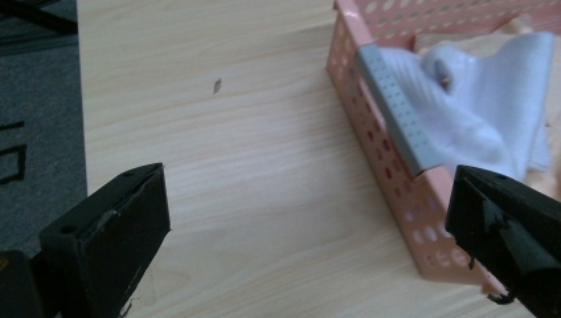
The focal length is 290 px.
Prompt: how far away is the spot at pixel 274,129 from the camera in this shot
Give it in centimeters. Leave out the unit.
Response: 23.5

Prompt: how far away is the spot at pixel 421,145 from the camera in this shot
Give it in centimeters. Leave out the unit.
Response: 14.0

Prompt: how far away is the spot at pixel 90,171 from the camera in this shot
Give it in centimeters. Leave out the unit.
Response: 21.4

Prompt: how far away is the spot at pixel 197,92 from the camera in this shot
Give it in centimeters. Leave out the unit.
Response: 24.6

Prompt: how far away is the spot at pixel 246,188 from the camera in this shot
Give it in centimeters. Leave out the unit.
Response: 21.4

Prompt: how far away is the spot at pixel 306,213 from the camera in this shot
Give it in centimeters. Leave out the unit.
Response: 20.9

